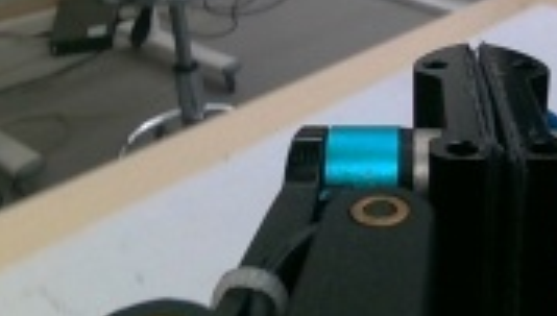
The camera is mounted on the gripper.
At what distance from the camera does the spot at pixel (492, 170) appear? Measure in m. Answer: 0.081
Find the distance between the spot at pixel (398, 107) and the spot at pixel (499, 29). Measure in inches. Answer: 7.2
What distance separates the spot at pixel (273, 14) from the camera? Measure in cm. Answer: 236.0
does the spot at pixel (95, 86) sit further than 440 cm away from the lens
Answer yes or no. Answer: No.
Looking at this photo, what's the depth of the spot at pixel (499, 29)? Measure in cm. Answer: 63.8
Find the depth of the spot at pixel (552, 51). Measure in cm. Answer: 58.9
